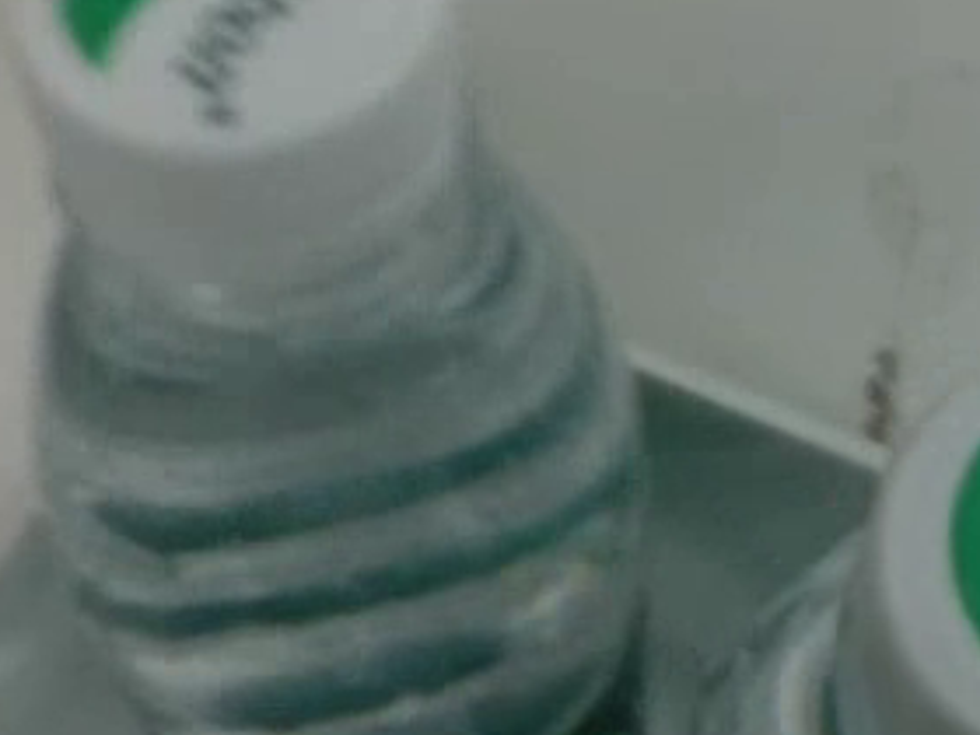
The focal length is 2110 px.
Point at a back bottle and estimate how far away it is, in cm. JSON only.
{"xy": [337, 579], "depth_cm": 18.5}
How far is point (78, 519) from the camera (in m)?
0.188
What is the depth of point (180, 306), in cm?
16.0
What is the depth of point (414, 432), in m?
0.175
